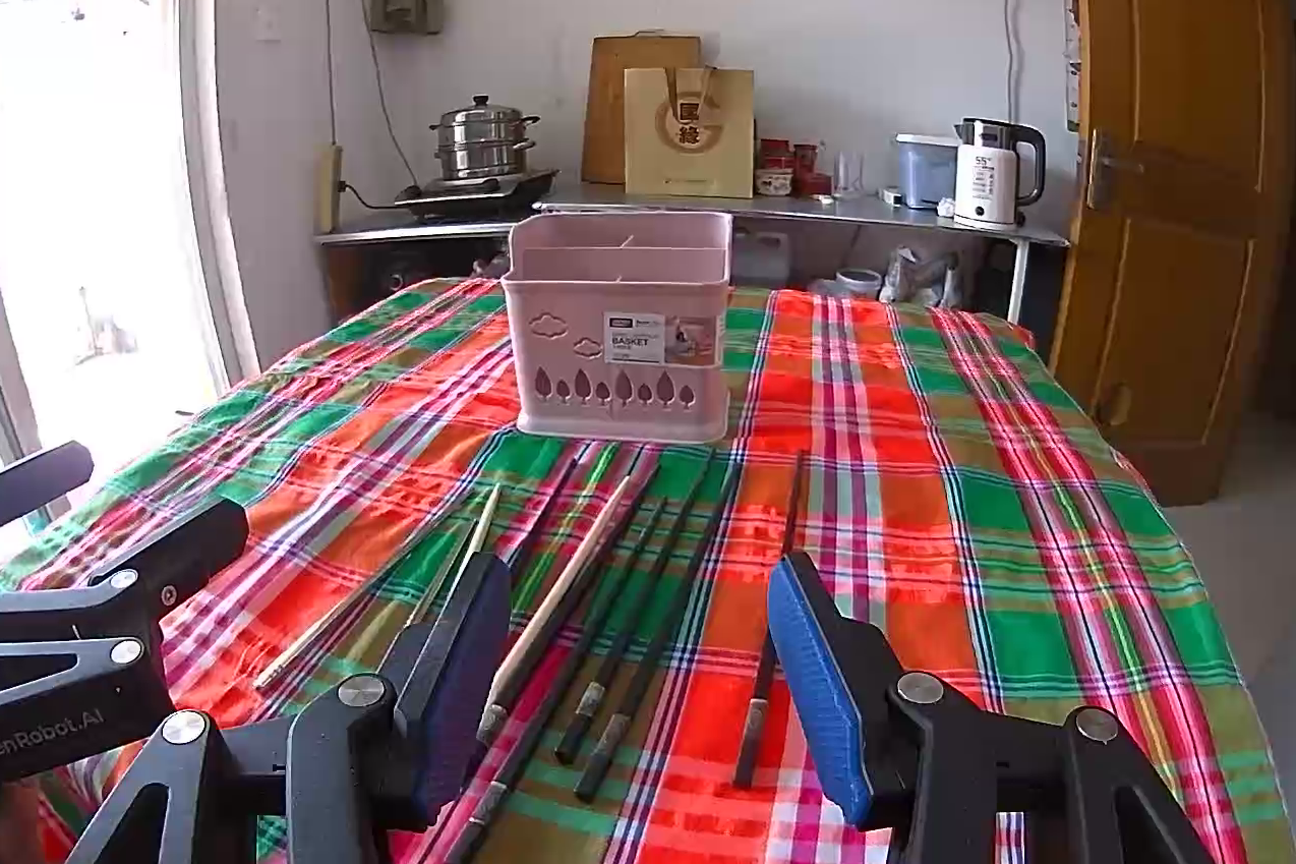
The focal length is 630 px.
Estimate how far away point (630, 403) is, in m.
0.420
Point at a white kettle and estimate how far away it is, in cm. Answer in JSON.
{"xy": [986, 162], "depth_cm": 108.8}
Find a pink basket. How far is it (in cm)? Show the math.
Position in the image: (619, 299)
Opposite edges: (510, 323), (723, 328)
Apparent span = √((723 - 510)² + (328 - 323)²) = 213 px
Actual span ≈ 14.0 cm
Depth = focal length · actual span / apparent span = 630 · 14.0 / 213 = 41.4 cm
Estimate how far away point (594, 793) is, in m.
0.195
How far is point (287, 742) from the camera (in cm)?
6.5
